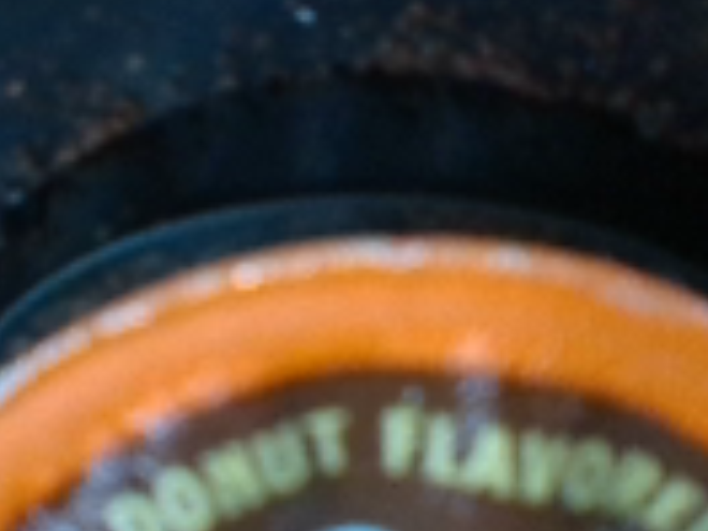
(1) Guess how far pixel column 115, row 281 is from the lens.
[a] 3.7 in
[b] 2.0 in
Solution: [a]
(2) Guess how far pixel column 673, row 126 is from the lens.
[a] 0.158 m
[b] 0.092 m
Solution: [b]
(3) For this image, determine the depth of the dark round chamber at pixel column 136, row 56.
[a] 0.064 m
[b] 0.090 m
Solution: [b]
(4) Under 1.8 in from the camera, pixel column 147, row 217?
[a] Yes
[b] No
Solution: [b]
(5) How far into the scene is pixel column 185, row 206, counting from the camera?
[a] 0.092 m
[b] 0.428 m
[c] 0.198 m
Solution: [a]
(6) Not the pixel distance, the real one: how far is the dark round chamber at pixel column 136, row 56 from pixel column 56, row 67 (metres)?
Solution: 0.005 m
